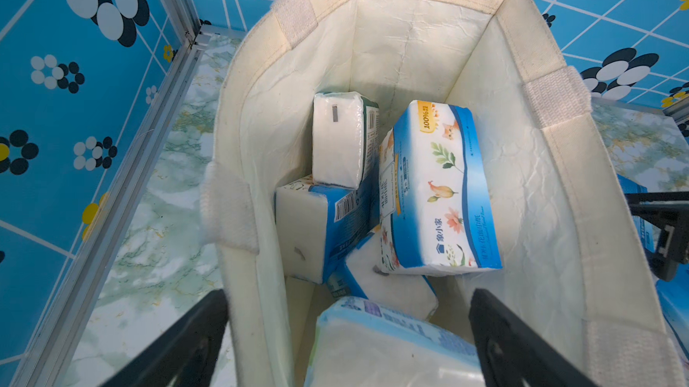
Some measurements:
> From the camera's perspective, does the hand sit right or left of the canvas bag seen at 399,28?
Left.
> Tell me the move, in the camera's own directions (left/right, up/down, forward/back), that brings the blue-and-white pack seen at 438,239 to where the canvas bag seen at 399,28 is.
Left: 0.4 inches, up: 7.1 inches, forward: 3.3 inches.
